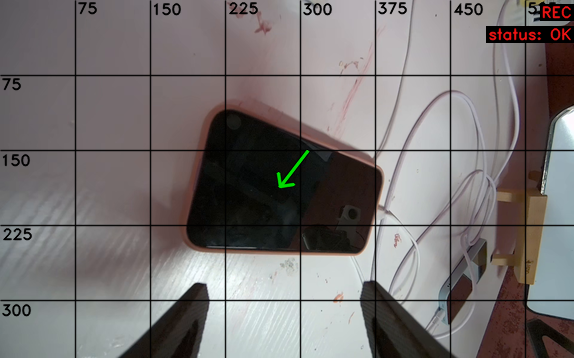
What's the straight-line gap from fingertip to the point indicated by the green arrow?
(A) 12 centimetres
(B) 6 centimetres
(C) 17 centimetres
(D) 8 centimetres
B
